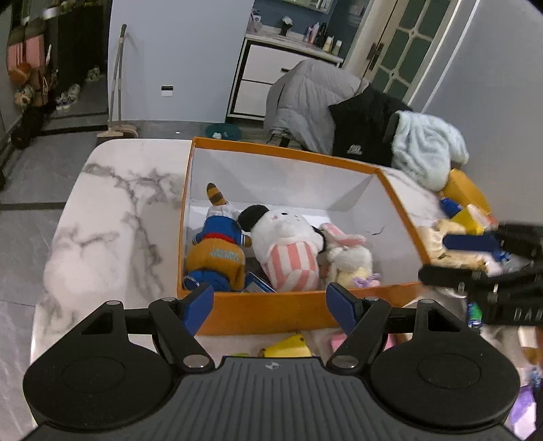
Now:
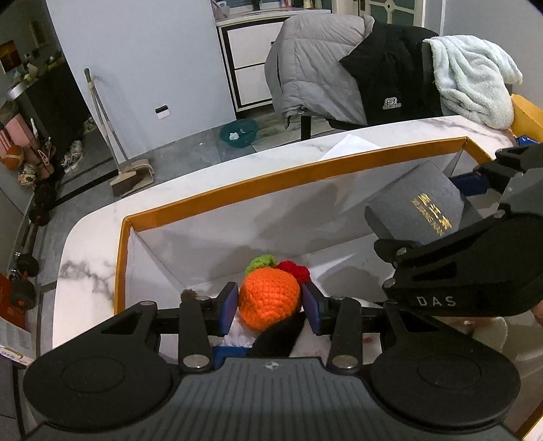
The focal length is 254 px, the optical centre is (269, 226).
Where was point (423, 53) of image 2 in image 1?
[390, 120]
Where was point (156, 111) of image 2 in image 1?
[162, 88]
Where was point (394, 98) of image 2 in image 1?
[359, 147]
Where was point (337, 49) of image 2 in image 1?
[331, 97]
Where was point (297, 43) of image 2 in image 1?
[303, 81]
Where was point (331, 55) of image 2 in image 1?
[324, 100]
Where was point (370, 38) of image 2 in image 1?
[359, 97]
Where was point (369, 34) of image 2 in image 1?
[359, 94]
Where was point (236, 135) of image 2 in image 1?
[219, 135]
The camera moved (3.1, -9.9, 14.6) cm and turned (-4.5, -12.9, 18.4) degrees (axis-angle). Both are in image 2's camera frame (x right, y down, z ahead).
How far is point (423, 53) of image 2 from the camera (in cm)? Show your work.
Same point in image 1: (390, 120)
Lens distortion: too large to triangulate
Depth by eye ≈ 36.0 cm
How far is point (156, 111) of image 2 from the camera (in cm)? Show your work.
Same point in image 1: (162, 88)
Lens distortion: too large to triangulate
Depth by eye ≈ 128.2 cm
